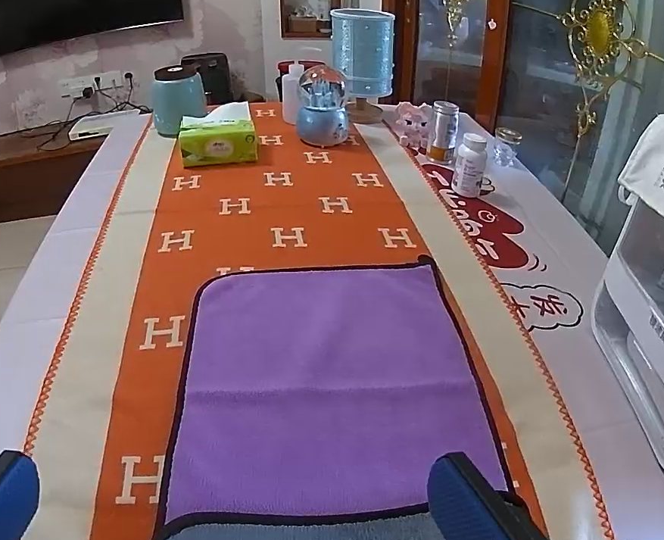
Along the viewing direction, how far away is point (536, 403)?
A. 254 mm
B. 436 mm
B. 436 mm

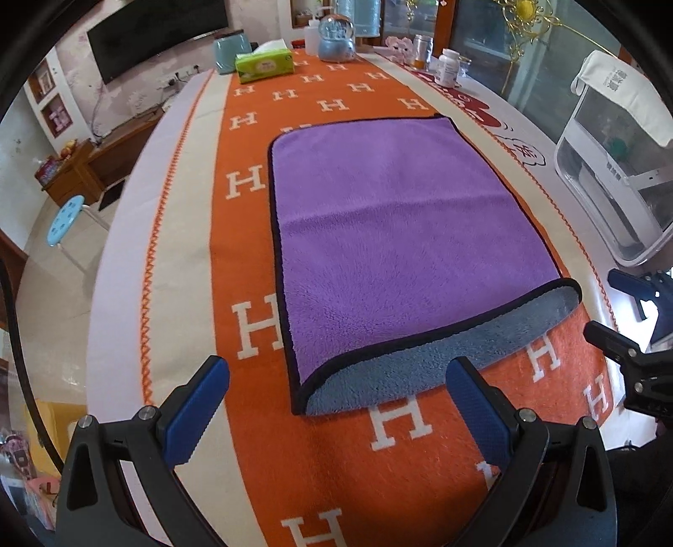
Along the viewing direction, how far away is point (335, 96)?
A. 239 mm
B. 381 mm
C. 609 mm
B. 381 mm

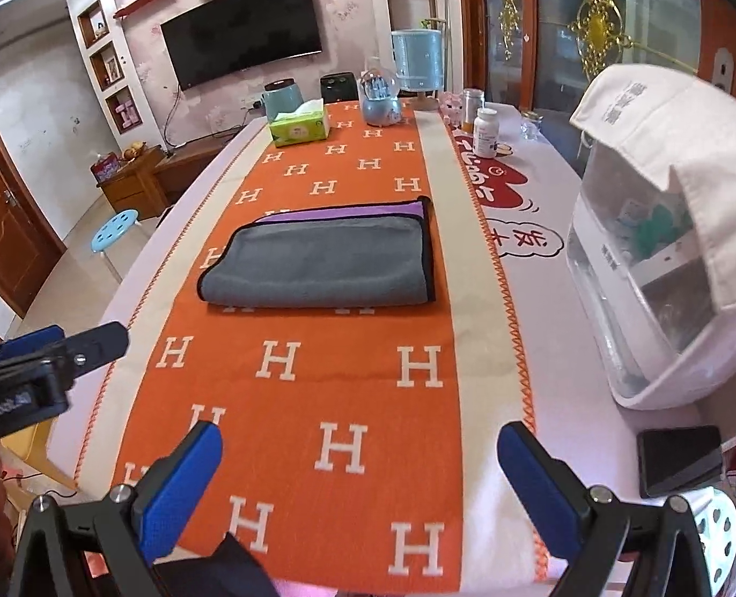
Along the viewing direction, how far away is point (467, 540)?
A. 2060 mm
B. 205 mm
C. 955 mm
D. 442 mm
B. 205 mm

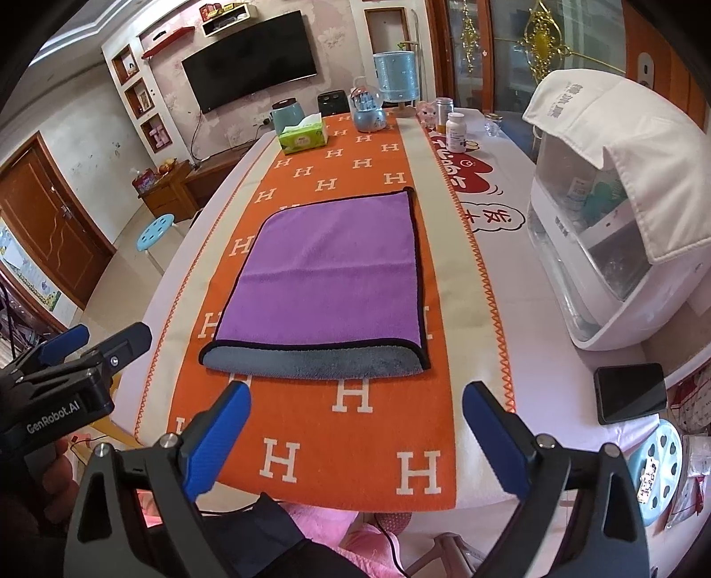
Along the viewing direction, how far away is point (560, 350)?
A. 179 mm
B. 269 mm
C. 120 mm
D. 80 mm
B. 269 mm

